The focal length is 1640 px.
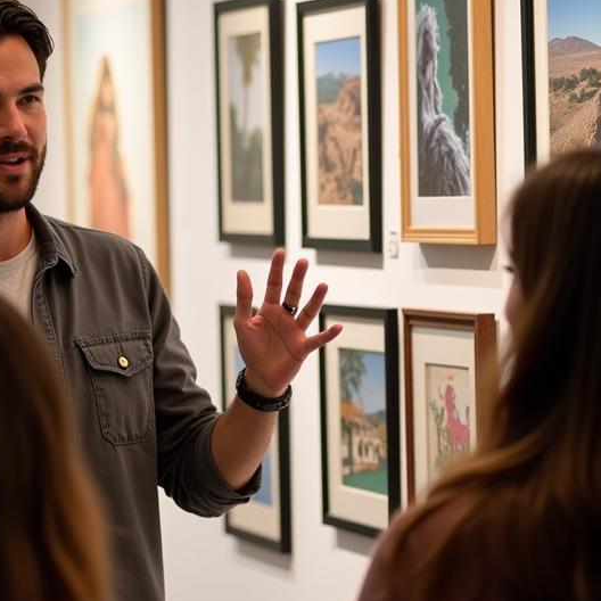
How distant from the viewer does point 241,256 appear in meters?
4.39

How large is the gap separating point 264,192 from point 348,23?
58 centimetres

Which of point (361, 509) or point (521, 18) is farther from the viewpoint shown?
point (361, 509)

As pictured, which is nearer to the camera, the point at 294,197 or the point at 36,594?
the point at 36,594

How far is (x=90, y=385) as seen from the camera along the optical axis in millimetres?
2665

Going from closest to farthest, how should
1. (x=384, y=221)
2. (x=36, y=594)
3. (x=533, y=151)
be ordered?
(x=36, y=594), (x=533, y=151), (x=384, y=221)

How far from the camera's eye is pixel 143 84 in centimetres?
485

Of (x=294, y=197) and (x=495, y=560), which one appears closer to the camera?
(x=495, y=560)

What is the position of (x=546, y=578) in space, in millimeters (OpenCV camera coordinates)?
(216, 244, 1447)

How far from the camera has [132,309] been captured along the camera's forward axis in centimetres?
279

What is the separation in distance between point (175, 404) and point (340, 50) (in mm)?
1294

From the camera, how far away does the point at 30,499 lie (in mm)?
1295

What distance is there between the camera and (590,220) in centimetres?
151

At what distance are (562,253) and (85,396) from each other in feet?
4.27

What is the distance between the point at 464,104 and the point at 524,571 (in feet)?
6.50

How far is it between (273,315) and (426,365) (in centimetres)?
96

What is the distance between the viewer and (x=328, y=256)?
12.8 feet

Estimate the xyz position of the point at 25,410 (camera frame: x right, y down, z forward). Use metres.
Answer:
(-0.22, 0.09, 1.29)

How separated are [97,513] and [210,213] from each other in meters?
3.22

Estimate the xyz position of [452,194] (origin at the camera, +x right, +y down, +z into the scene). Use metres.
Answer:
(0.31, -0.22, 3.37)

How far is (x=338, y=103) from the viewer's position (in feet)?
12.5

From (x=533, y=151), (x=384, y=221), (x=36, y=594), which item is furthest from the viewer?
(x=384, y=221)

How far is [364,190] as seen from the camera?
3701 mm
